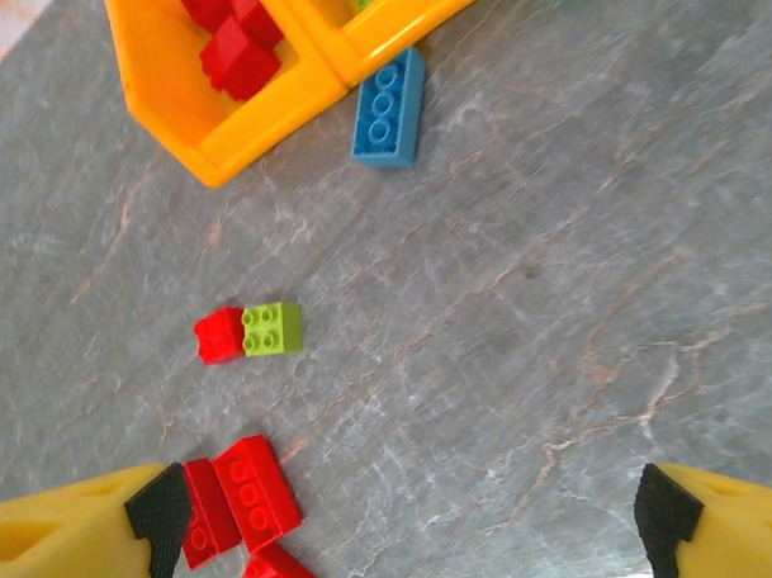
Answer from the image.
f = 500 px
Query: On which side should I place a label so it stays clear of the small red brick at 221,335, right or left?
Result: Right.
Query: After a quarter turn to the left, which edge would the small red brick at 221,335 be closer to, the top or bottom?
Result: Bottom.
